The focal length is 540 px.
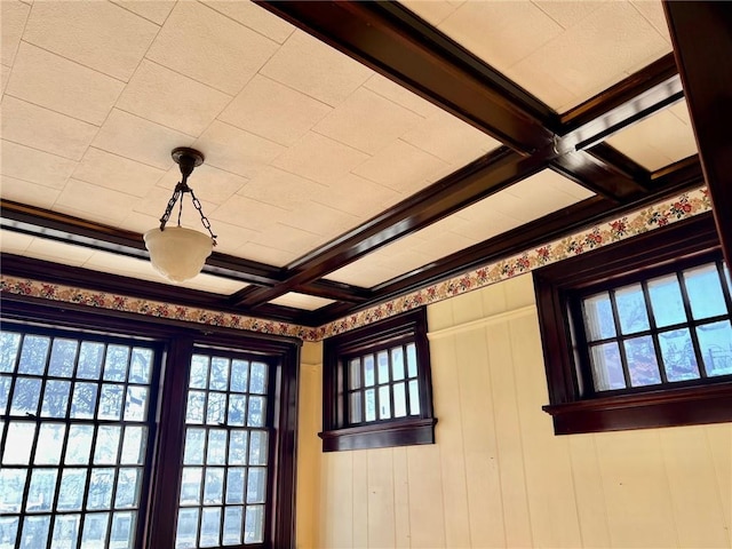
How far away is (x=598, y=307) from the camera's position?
3.04m

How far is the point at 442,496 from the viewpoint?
3502 mm

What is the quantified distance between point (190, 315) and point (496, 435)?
8.15ft

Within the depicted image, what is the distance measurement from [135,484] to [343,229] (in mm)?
2401

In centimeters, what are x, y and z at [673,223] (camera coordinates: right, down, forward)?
(155, -26, 272)

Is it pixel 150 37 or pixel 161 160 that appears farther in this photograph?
pixel 161 160

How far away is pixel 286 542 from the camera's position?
4297 millimetres

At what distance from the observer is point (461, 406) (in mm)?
3523

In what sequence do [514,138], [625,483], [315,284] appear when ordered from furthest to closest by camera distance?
1. [315,284]
2. [625,483]
3. [514,138]

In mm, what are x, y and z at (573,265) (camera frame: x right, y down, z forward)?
(1188, -49, 3096)

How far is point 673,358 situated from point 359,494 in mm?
2463

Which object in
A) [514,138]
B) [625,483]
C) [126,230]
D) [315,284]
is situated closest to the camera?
[514,138]

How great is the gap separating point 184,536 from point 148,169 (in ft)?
9.14

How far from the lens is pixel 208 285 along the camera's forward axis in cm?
416

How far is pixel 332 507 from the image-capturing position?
432cm

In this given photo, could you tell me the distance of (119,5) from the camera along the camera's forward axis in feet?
5.43

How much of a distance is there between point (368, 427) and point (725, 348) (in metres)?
2.45

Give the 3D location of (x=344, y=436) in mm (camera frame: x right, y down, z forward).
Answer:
(-171, 1304, 4359)

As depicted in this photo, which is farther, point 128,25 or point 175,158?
point 175,158

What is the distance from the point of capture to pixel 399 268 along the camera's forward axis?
3896 millimetres

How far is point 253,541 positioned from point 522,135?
3.71m

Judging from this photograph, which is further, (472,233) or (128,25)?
(472,233)

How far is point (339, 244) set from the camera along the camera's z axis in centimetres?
335
